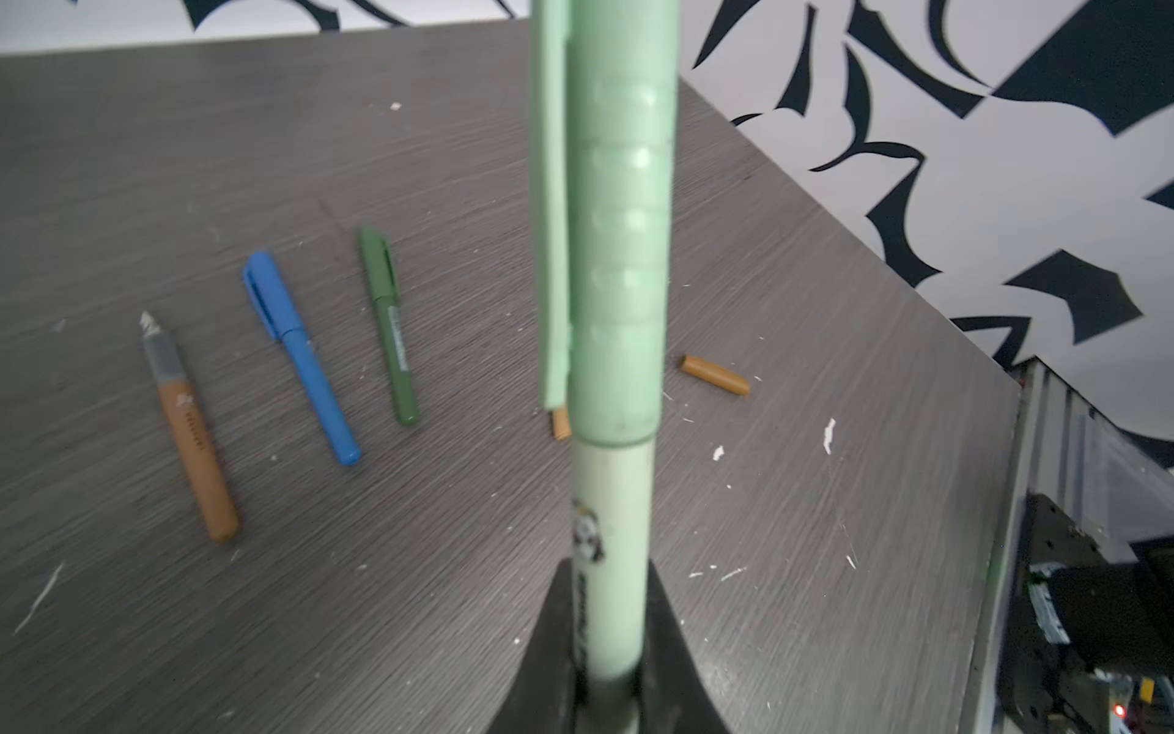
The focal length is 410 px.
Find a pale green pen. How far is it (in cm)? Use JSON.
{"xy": [613, 520], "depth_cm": 5.6}
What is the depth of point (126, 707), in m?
0.157
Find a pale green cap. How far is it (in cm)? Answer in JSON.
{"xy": [619, 254], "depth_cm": 4.6}
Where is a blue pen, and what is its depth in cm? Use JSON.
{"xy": [298, 355], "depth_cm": 22.8}
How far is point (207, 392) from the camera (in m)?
0.214
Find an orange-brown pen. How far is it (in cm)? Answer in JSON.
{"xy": [193, 438], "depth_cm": 19.5}
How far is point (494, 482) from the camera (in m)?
0.238
